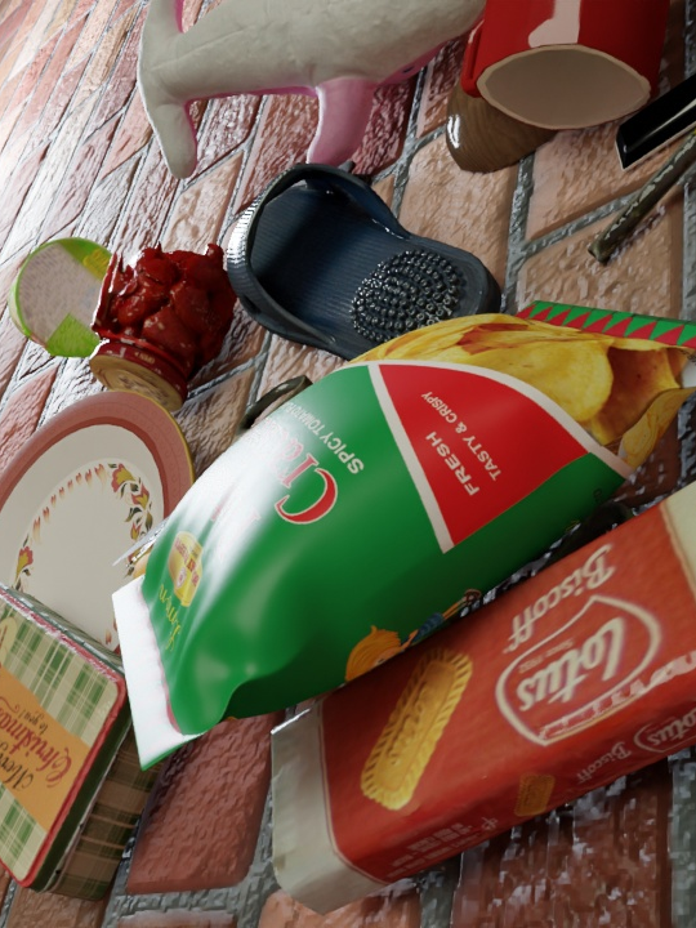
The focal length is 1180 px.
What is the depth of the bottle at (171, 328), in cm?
80.3
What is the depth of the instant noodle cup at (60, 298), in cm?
101.2
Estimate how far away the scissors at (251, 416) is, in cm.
66.9
